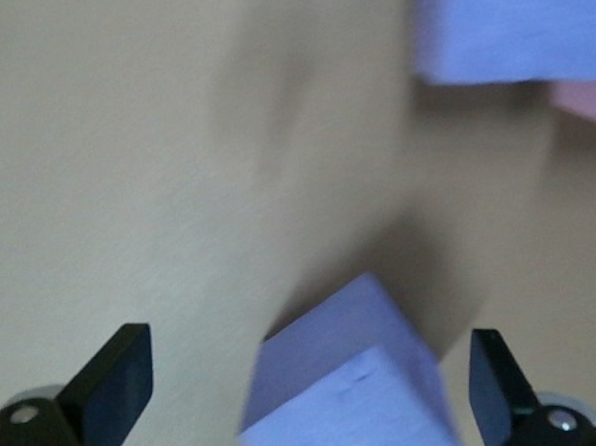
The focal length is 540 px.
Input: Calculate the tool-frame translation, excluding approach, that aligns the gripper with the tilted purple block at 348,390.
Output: Right: 11 millimetres and down: 24 millimetres
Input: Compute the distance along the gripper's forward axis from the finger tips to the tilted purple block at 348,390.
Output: About 23 millimetres
